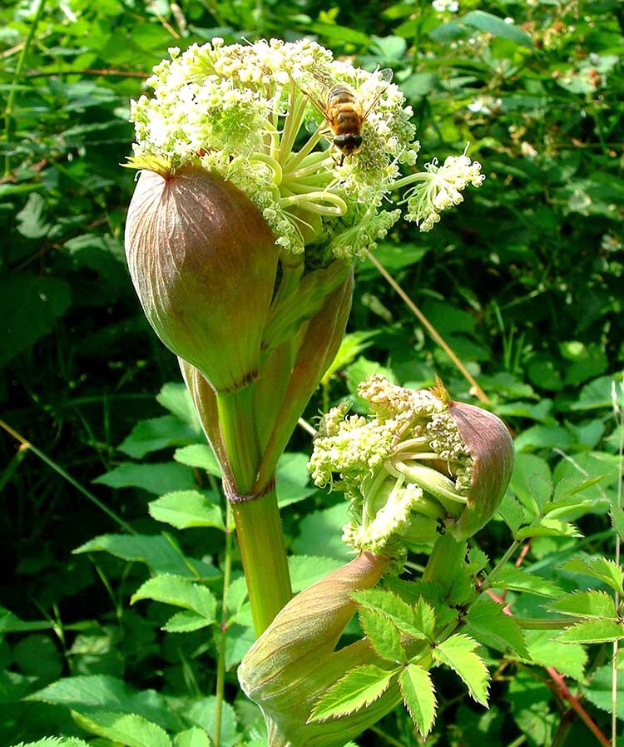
Checking the serrated leaf @ 104,698 against the thick green stem @ 263,557, the farther from the camera turns out to be the serrated leaf.
Lengthwise, the purple-brown bract sheath @ 202,270 comes in at around 2 inches.
The actual length of the white flower umbel @ 289,150 is close to 3 inches.
